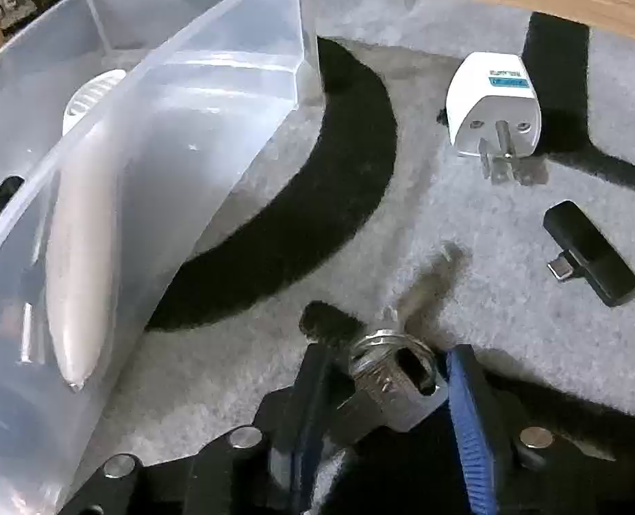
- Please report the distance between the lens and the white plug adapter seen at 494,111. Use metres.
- 0.142 m
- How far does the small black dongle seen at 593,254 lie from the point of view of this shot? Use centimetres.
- 12.6 cm
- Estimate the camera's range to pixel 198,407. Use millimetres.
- 124 mm
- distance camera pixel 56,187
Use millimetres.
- 91 mm
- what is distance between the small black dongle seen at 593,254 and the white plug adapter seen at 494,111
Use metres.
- 0.065 m
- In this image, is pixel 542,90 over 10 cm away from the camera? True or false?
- true
